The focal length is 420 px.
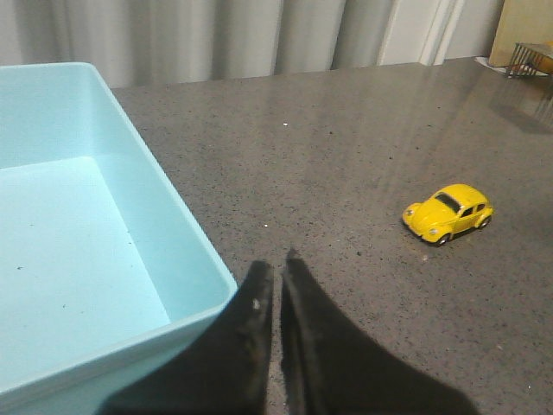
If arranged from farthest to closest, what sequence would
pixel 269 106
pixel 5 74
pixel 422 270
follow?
pixel 269 106 → pixel 422 270 → pixel 5 74

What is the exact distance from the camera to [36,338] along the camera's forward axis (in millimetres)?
271

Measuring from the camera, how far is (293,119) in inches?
24.18

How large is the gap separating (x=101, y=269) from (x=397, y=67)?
0.77 metres

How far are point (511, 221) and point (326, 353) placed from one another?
0.52 m

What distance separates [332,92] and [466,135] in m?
0.23

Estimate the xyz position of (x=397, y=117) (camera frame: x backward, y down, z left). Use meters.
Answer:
(-0.693, -0.119, -0.194)

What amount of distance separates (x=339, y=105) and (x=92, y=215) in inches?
17.58

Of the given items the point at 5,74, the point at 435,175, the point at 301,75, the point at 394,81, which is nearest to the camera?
the point at 5,74

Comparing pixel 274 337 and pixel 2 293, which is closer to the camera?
pixel 274 337

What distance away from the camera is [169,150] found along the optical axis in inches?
19.17

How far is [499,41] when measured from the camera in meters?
0.87

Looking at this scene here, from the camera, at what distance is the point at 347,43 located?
780 mm

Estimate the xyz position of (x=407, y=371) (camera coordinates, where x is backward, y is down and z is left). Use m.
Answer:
(-0.065, 0.027, -0.020)

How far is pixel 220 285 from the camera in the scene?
211 mm

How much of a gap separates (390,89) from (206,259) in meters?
0.66

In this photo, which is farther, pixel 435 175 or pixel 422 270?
pixel 435 175

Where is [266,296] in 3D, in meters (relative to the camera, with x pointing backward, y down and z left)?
(-0.092, 0.023, 0.002)

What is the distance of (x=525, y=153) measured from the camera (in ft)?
2.19

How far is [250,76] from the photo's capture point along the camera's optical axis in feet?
2.37

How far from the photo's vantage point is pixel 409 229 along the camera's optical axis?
18.03 inches

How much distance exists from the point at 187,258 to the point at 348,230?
22.8cm

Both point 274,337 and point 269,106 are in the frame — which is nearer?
point 274,337
